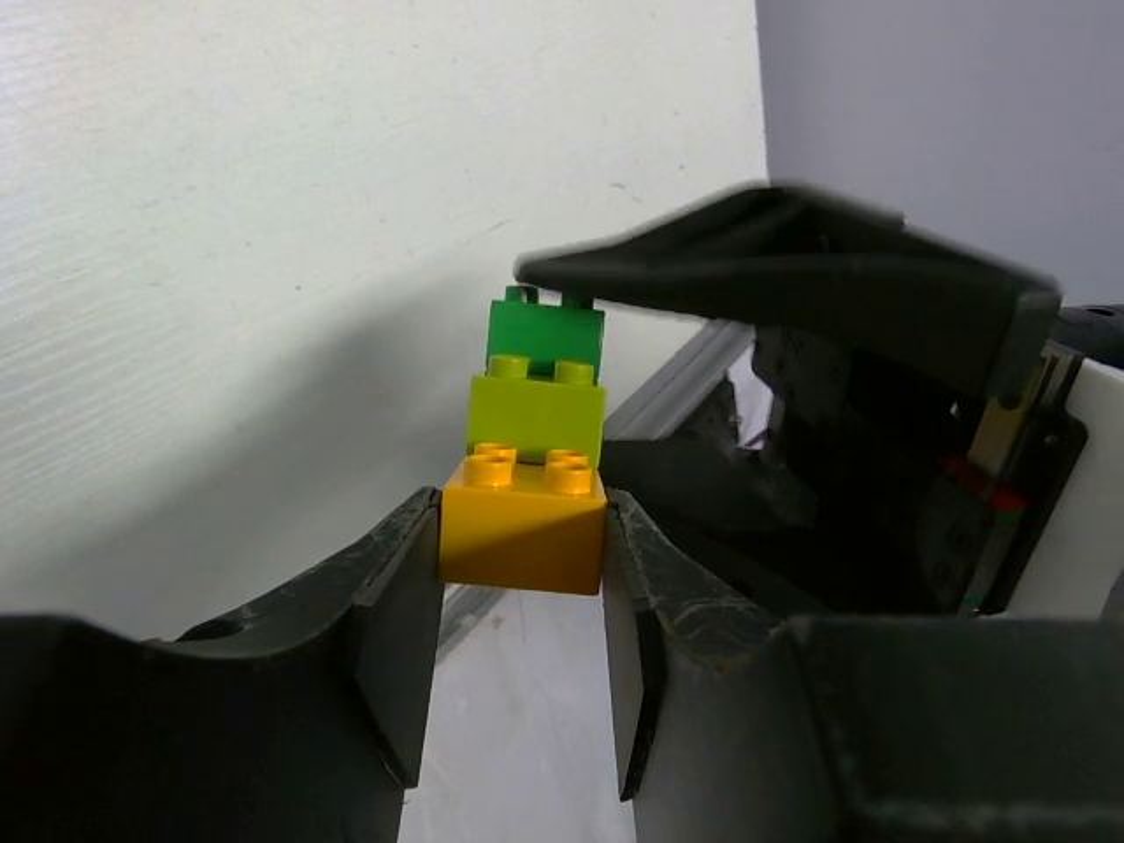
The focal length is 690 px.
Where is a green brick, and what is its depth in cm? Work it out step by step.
Location: (548, 334)
Endpoints: (488, 326), (601, 340)
Size in the image = √((601 − 488)² + (340 − 326)²) = 114 px
Physical size ≈ 3.1 cm
Depth = focal length × physical size ÷ size in the image = 690 × 3.1 ÷ 114 = 18.8 cm
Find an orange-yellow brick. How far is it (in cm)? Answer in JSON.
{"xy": [517, 534], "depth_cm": 13.7}
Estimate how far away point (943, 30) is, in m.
0.53
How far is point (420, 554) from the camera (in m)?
0.12
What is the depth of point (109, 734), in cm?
4.1
